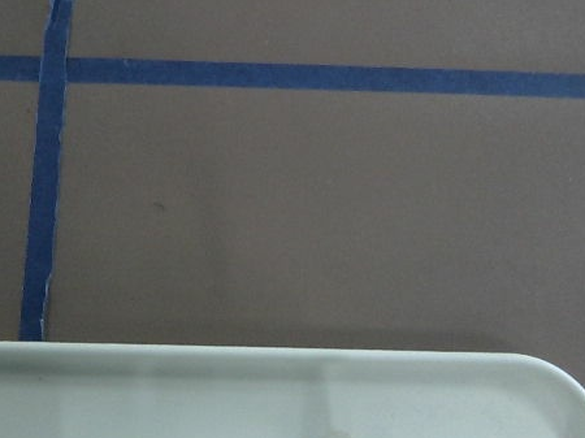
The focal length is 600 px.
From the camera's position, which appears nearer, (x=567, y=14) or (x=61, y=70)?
(x=61, y=70)

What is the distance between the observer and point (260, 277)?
0.211m

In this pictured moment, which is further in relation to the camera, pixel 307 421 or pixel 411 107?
pixel 411 107

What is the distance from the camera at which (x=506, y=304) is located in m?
0.218

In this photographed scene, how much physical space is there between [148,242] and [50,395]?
0.060 metres

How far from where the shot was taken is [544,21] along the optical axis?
0.785ft

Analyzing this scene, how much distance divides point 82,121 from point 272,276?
0.289 feet

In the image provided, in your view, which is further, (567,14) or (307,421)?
(567,14)

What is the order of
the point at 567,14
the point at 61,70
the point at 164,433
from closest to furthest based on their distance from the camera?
the point at 164,433 → the point at 61,70 → the point at 567,14

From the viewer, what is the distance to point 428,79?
23.0cm

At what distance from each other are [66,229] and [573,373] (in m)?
0.185

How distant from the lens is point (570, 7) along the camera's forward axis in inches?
9.51

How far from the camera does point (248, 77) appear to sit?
8.82 inches

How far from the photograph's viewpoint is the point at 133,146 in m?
0.216

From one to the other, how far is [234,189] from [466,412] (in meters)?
0.111

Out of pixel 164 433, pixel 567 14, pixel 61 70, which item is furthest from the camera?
pixel 567 14

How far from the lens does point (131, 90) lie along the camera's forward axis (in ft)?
0.719

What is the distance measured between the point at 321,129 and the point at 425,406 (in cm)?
10.4

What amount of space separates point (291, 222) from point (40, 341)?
0.311ft

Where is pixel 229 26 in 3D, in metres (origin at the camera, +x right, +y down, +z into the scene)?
(-0.024, -0.072, 0.226)

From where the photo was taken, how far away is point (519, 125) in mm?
231

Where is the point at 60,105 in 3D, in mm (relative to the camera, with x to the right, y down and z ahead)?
(-84, -41, 215)

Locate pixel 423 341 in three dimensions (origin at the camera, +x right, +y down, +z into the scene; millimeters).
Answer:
(46, 43, 213)
